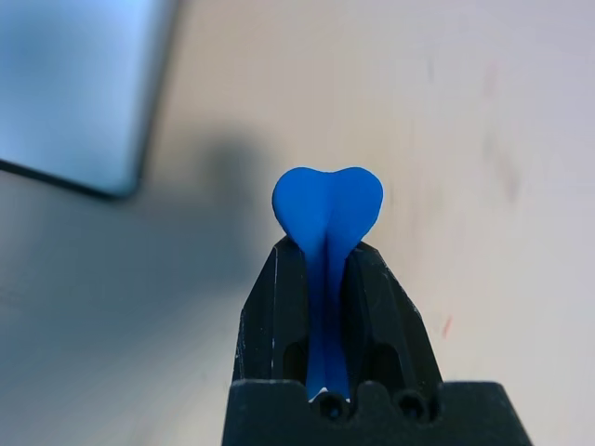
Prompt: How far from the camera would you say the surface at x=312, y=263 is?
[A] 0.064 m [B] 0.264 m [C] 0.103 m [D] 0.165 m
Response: [C] 0.103 m

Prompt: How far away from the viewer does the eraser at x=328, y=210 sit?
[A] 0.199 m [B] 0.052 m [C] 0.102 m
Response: [C] 0.102 m

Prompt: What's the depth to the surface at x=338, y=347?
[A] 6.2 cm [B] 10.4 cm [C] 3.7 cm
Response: [B] 10.4 cm

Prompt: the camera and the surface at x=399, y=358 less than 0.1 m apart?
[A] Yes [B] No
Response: [A] Yes

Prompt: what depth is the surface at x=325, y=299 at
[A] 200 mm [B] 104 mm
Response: [B] 104 mm

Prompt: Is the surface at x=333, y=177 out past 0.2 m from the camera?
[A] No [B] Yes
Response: [A] No

